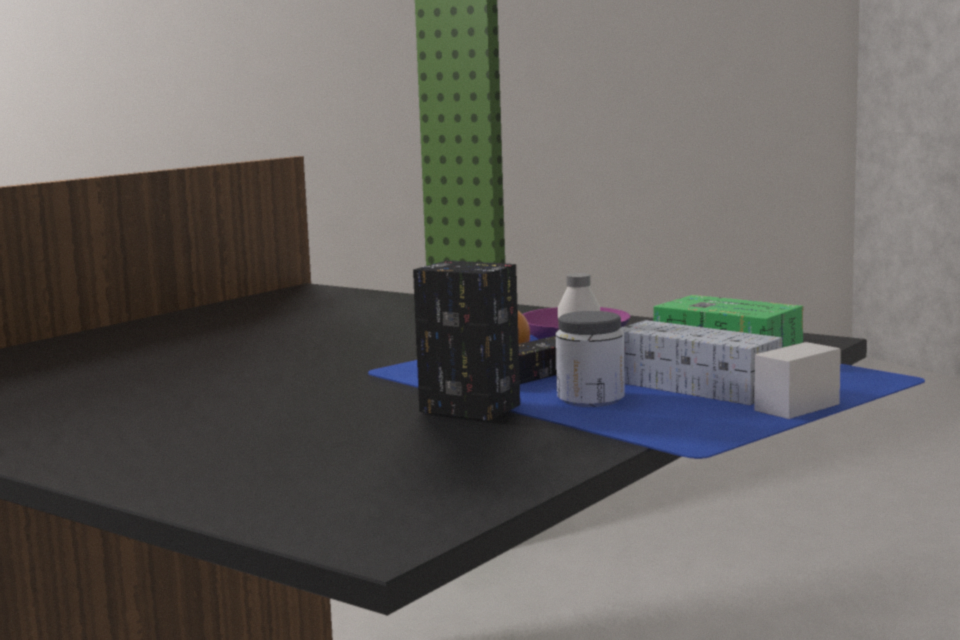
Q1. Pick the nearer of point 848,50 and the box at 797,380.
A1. The box at 797,380.

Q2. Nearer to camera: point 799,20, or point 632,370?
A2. Point 632,370.

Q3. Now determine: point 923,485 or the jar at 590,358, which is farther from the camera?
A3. Point 923,485.

